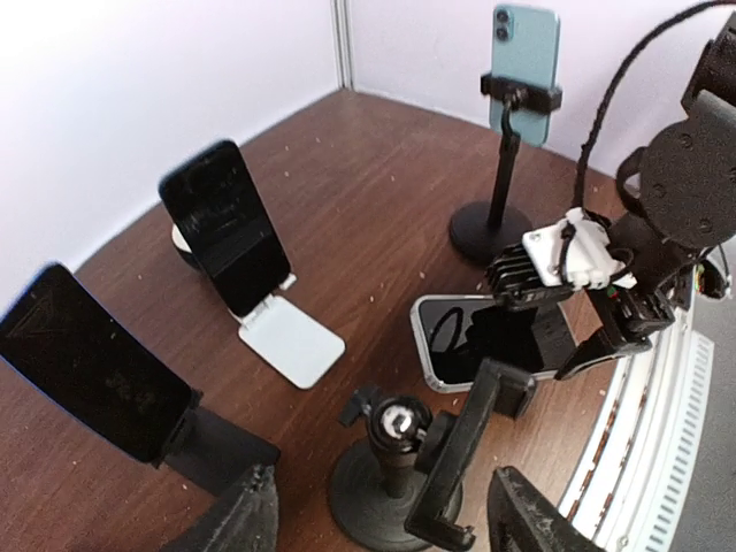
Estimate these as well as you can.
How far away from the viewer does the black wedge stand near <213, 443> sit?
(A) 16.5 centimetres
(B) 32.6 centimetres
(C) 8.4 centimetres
B

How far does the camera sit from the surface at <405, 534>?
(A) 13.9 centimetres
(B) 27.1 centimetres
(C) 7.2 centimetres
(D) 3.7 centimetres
B

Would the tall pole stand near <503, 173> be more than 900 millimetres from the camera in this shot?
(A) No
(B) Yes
A

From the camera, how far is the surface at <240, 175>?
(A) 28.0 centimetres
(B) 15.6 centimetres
A

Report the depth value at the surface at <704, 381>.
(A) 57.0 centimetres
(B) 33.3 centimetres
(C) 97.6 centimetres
B

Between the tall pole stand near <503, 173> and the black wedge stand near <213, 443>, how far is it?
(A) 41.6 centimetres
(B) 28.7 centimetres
A

